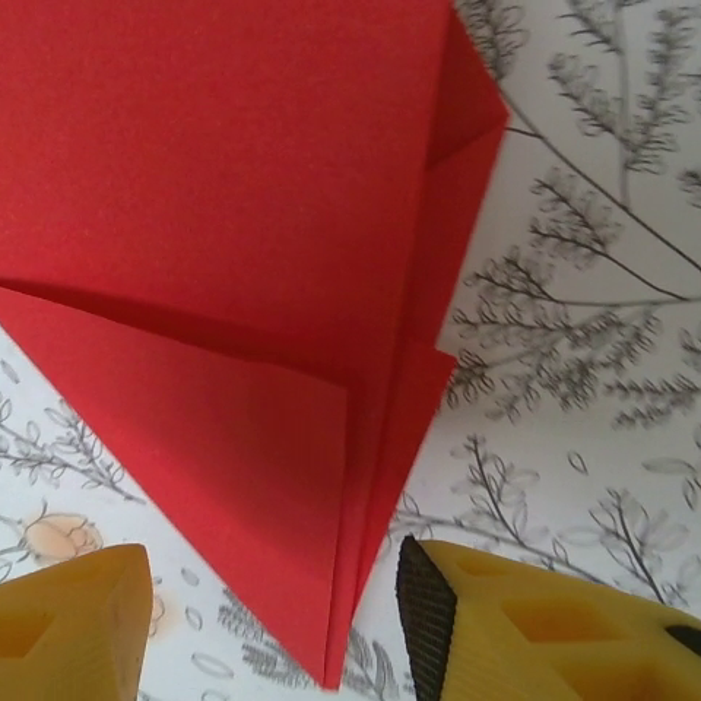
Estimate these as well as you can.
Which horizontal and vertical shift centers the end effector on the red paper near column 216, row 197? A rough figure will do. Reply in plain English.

To face the red paper head-on, the hand should translate 0.01 m to the left and 0.05 m up.

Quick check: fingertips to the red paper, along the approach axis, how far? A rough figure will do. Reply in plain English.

For the fingertips to be even with the red paper, the arm must advance 0.03 m.

